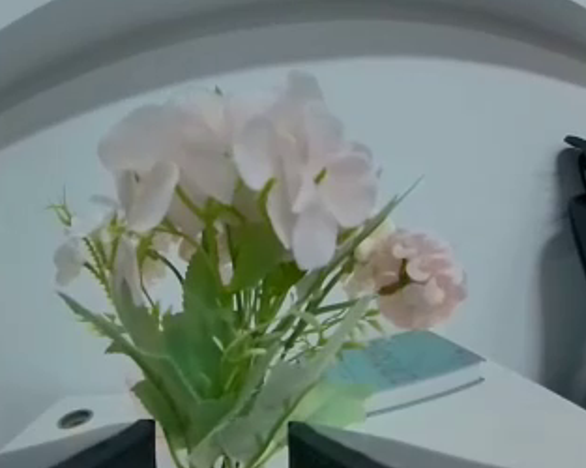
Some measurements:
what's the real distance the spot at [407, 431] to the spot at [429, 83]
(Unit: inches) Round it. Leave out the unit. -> 25
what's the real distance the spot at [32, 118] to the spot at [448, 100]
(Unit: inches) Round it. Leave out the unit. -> 35
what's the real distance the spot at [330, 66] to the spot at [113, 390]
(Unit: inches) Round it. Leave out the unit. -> 31
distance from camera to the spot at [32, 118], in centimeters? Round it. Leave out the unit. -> 45
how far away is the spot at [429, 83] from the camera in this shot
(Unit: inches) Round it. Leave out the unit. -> 23
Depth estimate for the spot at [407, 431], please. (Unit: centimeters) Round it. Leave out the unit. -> 29
